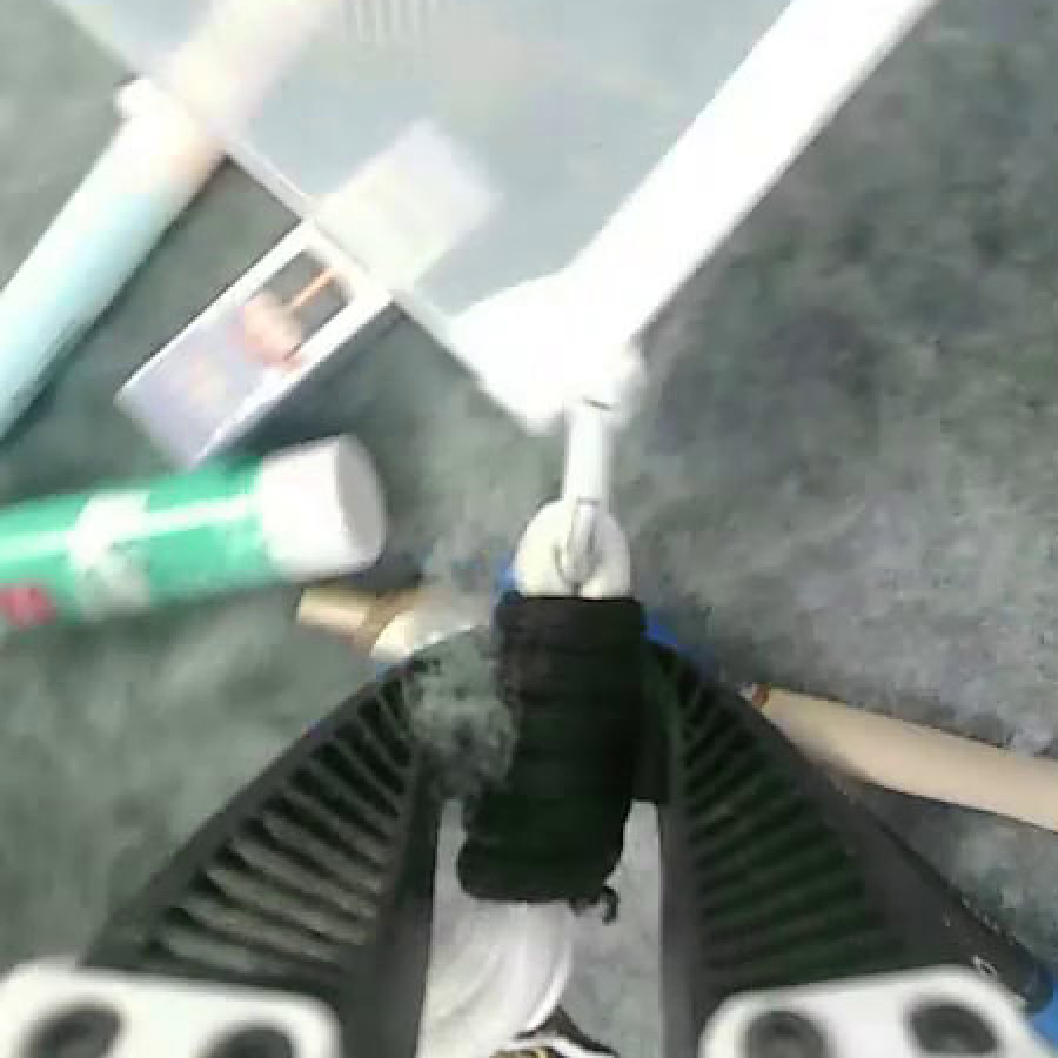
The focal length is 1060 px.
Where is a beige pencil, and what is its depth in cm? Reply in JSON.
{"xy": [953, 762], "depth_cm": 17.0}
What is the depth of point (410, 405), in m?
0.169
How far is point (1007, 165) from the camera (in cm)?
15.2
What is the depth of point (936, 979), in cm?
7.9
